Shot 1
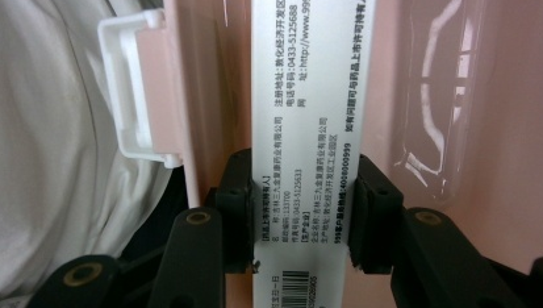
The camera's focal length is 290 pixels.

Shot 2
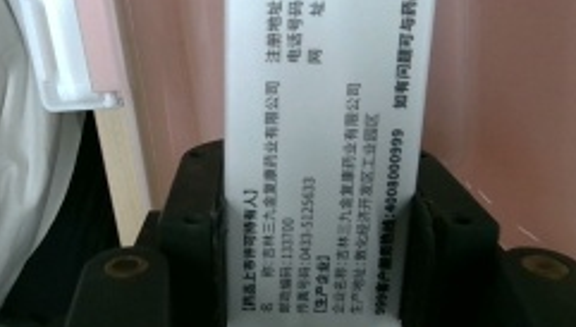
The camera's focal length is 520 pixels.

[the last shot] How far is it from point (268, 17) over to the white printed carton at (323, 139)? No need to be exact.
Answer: 2 cm
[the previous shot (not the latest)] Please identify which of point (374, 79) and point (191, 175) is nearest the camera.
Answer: point (191, 175)
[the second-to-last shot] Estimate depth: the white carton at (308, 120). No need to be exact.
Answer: 8 cm
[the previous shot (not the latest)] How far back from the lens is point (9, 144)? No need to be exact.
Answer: 16 cm
